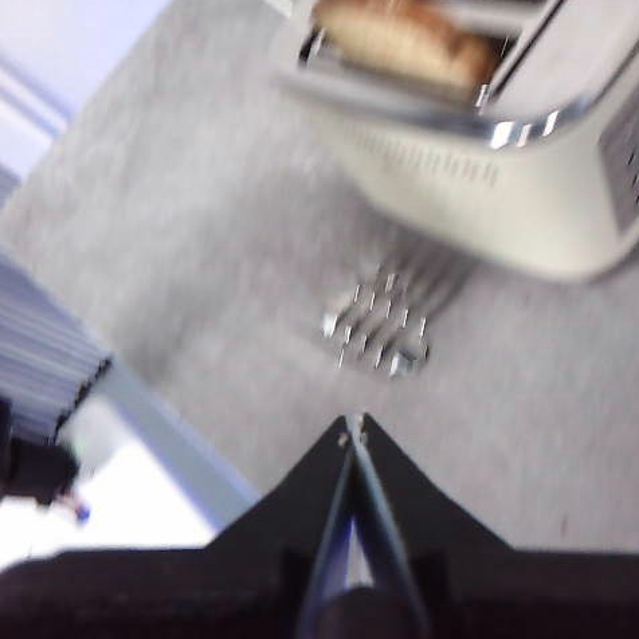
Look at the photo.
am I lined up on the bread to within 0.05 meters
Answer yes or no.
No
How far forward until the jaws are level with the bread?
0.262 meters
Homework: in the wrist camera image, how far above or below the gripper axis is the toaster?
Up 0.026 meters
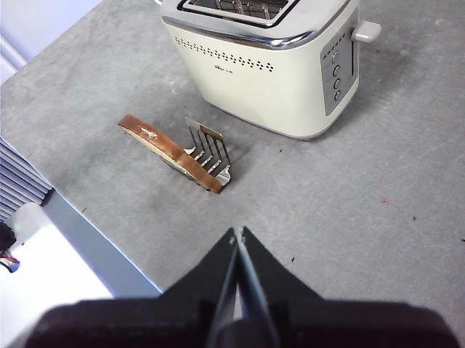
am I lined up on the toaster to within 0.03 meters
Answer yes or no.
No
How far forward until the jaws are level with the toaster?
0.274 meters
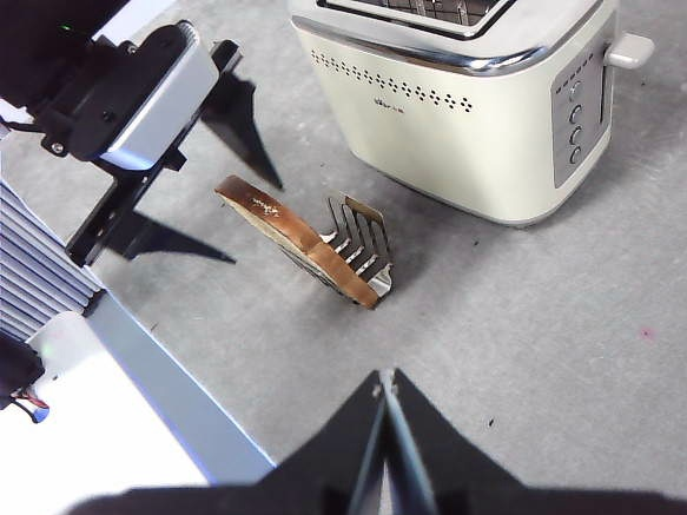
am I lined up on the toaster to within 0.04 meters
Answer yes or no.
No
How far forward until the jaws are level with the toaster?
0.270 meters
